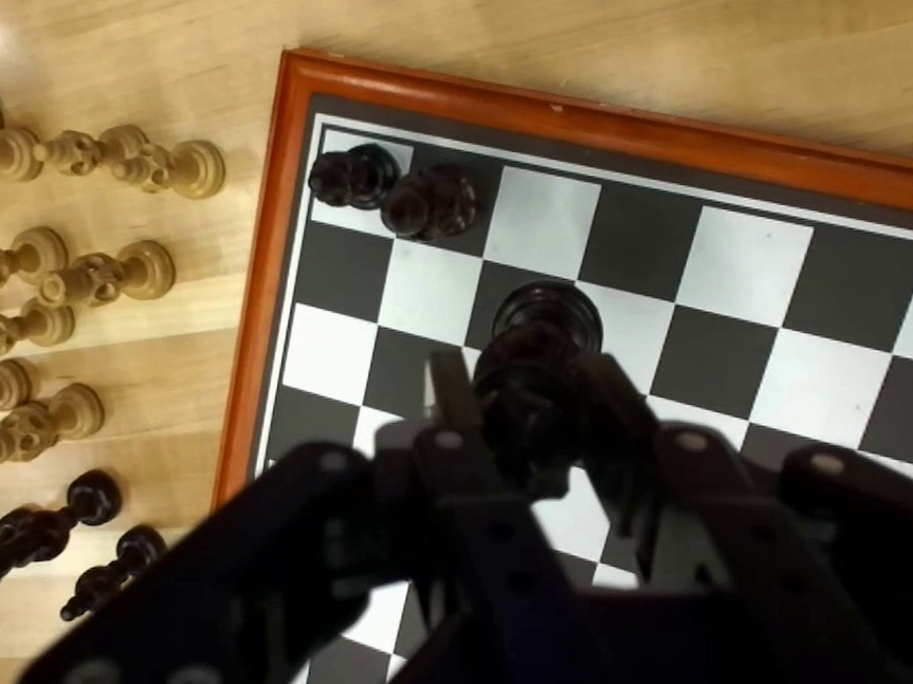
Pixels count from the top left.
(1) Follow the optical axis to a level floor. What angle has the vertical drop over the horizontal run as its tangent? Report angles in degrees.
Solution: approximately 74 deg
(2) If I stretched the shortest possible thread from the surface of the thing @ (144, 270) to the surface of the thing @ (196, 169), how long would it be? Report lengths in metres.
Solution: approximately 0.031 metres
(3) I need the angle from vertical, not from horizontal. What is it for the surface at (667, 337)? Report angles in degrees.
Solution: approximately 90 deg
